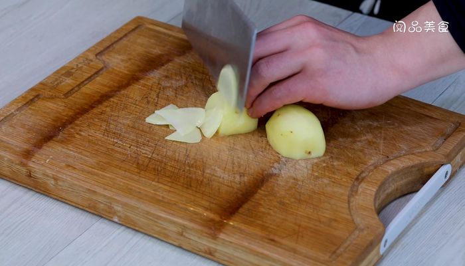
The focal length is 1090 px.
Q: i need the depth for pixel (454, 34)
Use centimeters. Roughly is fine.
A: Roughly 99 centimeters.
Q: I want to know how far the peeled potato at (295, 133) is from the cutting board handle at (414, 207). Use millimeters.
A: Approximately 124 millimeters.
